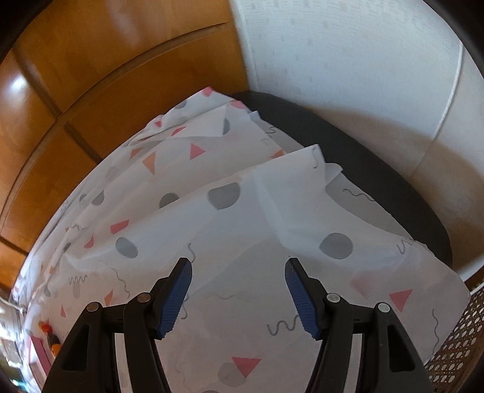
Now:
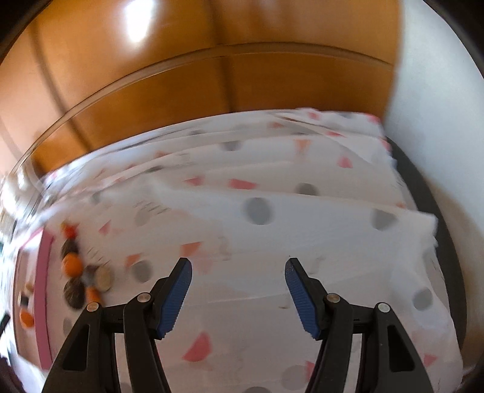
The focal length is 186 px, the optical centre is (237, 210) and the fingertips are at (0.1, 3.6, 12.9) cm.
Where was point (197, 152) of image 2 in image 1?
[82, 219]
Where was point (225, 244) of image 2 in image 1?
[124, 285]
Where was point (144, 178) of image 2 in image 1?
[64, 258]
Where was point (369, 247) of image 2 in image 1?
[231, 227]
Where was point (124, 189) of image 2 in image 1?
[58, 274]
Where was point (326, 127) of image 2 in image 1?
[173, 127]
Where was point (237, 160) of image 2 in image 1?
[107, 209]
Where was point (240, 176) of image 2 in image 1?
[115, 220]
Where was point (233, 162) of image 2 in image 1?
[106, 212]
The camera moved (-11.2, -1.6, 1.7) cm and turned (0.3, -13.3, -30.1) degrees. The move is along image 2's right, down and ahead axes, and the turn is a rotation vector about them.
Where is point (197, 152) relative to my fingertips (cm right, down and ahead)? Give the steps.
Match in image 1: (82, 219)
Lens distortion: too large to triangulate
Depth by eye ≈ 25.9 cm
Right of the camera ≈ -5.9 cm
Down from the camera ≈ -8.5 cm
Offset = (right, down, depth) - fingertips = (-5.9, -8.5, 25.9) - (0.1, 3.6, 12.9) = (-6.0, -12.1, 13.0) cm
Between the fingers? no
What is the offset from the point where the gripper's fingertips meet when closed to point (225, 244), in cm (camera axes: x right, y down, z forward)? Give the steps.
Match in image 1: (124, 285)
Lens distortion: too large to triangulate
Depth by eye ≈ 20.7 cm
Right of the camera = (x - centre x) · depth / focal length = (225 - 237) · 20.7 / 186 = -1.3 cm
Down from the camera = (y - centre y) · depth / focal length = (244 - 210) · 20.7 / 186 = 3.8 cm
Offset = (right, down, depth) - fingertips = (-1.3, 3.8, 20.7) - (0.1, 3.6, 12.9) = (-1.4, 0.2, 7.8) cm
Between the fingers? no
